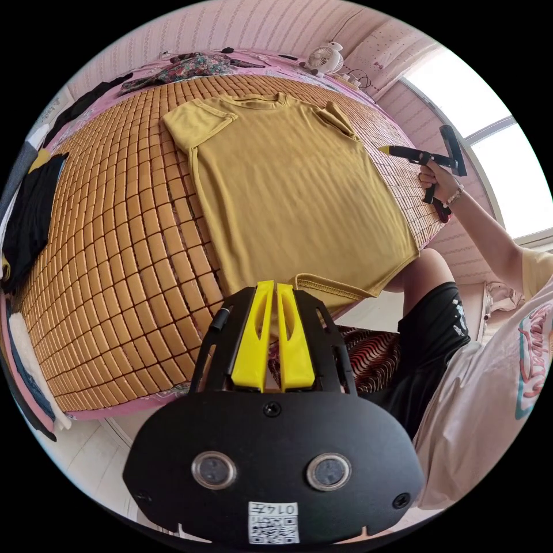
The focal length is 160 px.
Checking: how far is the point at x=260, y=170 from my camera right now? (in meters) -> 0.243 m
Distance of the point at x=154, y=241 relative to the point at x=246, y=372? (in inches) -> 8.6 in
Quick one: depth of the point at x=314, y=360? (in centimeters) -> 6.8 cm
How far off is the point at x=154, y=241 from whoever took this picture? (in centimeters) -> 18.1 cm
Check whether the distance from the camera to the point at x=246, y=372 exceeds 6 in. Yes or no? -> No
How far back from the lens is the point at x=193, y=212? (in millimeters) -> 204 mm
